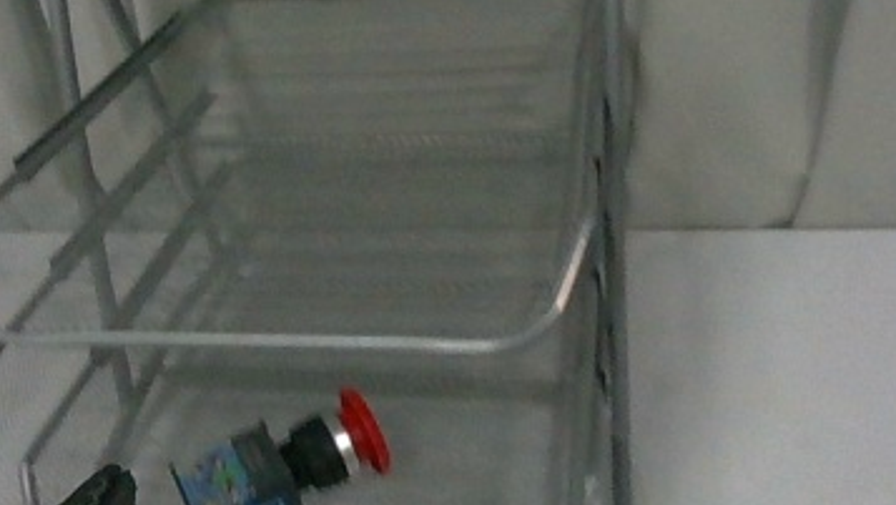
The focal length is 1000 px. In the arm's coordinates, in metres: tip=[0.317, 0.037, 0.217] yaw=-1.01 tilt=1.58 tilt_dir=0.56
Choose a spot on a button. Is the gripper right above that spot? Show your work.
Button: at (279, 471)
Where the gripper would land: below the image
Error right in the image ≈ -0.080 m
Error up in the image ≈ 0.212 m
Image right, in the arm's axes = (cos(yaw), sin(yaw)) = (cos(-1.01), sin(-1.01)) = (0.532, -0.847)
Image up, in the arm's axes = (-sin(yaw), cos(yaw)) = (0.847, 0.532)
Move = error right × image right + error up × image up = -0.080 × (0.532, -0.847) + 0.212 × (0.847, 0.532) = (0.137, 0.181) m
New position = tip + move = (0.317, 0.037) + (0.137, 0.181) = (0.454, 0.218) m
Length of the move = √(0.137² + 0.181²) = 0.227 m
Lined up (within 0.02 m)? 0.227 ≥ 0.02, so no
